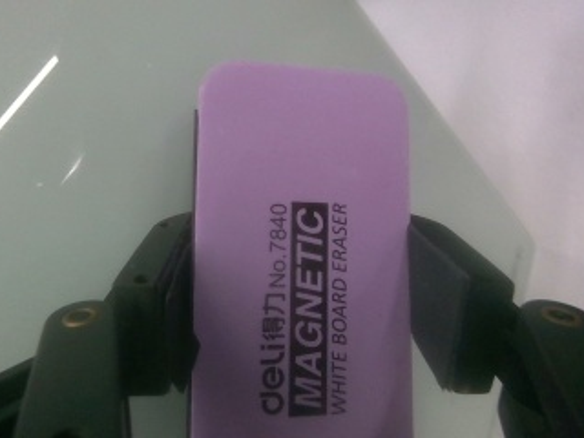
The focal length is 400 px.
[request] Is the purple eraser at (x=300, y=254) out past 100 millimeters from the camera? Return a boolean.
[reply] false
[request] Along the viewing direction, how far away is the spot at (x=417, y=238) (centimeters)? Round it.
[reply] 8 centimeters
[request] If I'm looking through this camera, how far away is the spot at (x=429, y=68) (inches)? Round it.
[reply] 14 inches
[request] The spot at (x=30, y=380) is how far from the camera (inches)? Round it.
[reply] 2 inches
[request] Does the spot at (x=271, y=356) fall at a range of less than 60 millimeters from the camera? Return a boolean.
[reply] false
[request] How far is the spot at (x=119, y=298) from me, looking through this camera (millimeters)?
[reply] 65 millimeters
